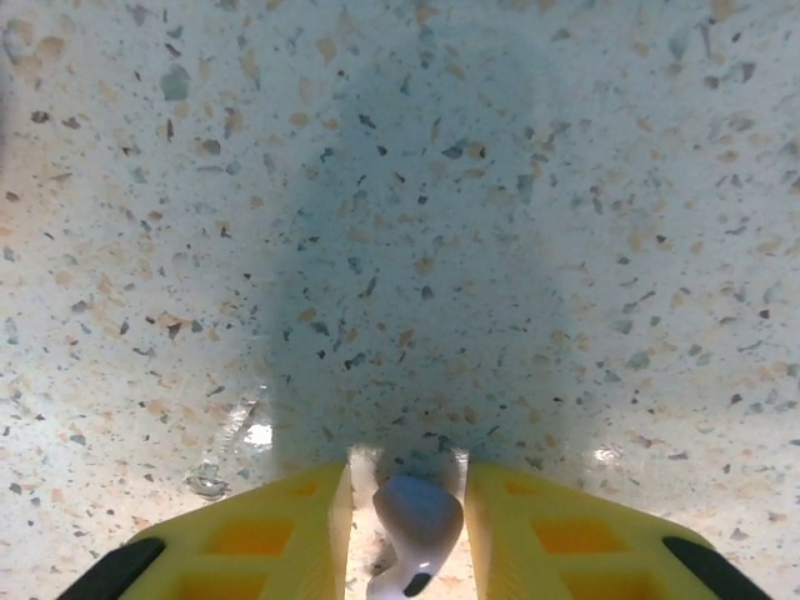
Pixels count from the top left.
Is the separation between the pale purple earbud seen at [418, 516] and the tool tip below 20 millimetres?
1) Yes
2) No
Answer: 1
